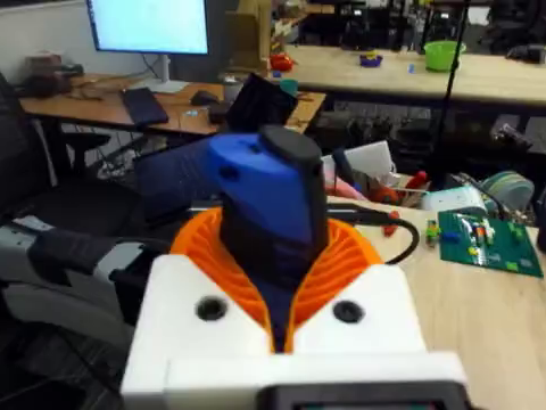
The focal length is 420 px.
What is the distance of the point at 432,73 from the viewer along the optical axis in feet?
7.58

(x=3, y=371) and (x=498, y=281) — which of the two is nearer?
(x=498, y=281)

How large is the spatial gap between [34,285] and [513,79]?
8.053ft

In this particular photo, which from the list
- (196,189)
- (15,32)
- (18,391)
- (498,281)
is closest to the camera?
(498,281)

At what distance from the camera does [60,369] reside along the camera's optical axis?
5.223 feet

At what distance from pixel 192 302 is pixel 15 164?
1.97 metres

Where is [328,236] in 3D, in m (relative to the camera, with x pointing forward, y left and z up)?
(0.170, -0.022, -0.013)

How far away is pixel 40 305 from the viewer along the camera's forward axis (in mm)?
472

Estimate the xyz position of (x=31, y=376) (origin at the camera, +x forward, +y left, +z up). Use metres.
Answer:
(1.551, 0.906, -0.642)

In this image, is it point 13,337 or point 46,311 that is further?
point 13,337

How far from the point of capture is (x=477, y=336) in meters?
0.59

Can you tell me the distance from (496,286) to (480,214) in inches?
10.86

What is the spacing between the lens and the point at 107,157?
10.162 feet

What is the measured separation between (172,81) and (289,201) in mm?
2162

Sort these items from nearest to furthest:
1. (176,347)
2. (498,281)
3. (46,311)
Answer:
(176,347)
(46,311)
(498,281)

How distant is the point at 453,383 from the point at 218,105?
5.597 feet

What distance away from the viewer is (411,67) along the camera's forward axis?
2412 millimetres

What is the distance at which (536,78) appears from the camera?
88.04 inches

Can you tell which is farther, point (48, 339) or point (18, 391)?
point (48, 339)

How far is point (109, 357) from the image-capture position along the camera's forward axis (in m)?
1.69

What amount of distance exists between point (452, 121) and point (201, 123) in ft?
5.48

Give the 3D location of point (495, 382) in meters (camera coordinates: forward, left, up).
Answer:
(0.530, -0.280, -0.223)

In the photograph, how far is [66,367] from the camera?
1604 millimetres
